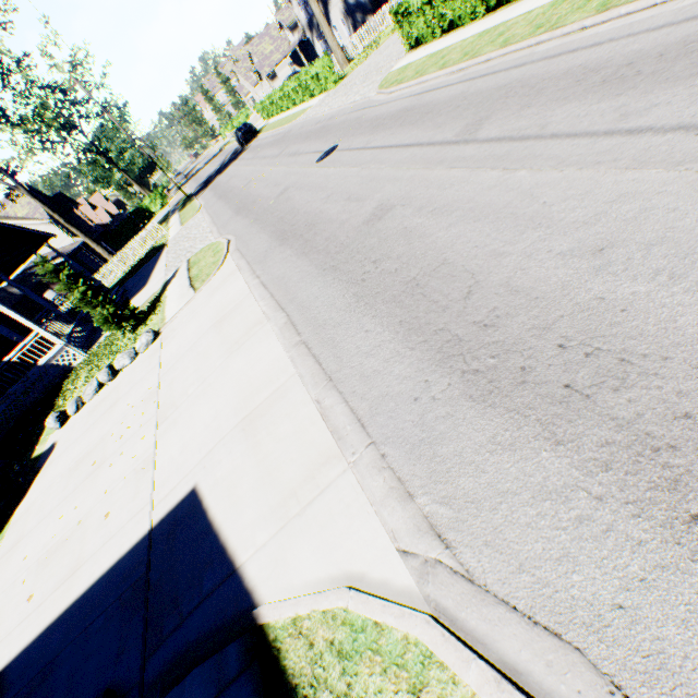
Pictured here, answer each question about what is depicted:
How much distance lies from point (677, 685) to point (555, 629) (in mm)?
560

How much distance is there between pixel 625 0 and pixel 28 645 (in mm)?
15339

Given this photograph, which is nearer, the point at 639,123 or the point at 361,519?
the point at 361,519

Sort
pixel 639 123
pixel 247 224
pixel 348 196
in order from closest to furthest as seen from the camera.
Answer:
pixel 639 123 < pixel 348 196 < pixel 247 224

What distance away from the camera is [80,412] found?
440 inches

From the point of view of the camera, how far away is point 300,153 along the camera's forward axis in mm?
16969

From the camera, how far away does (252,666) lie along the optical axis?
120 inches

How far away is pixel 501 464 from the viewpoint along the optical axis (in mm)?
2984

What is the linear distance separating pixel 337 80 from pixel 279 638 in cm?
3003

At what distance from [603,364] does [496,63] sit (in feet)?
32.7

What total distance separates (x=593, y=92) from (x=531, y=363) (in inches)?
213

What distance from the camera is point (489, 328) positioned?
12.9 ft

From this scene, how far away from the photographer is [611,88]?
549 cm

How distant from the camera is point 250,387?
6031 mm

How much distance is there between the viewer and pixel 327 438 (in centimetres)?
430

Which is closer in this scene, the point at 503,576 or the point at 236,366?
the point at 503,576

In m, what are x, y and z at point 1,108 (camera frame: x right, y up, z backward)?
(-22.21, 15.37, -22.31)

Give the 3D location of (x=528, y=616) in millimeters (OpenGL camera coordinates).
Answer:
(1185, -1768, -2305)

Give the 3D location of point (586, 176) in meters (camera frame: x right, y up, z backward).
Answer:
(3.11, 2.27, -4.58)

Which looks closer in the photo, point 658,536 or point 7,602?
point 658,536

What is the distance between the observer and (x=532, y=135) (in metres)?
5.95

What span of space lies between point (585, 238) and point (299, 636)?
16.2ft

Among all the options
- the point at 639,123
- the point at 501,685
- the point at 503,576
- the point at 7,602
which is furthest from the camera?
the point at 7,602
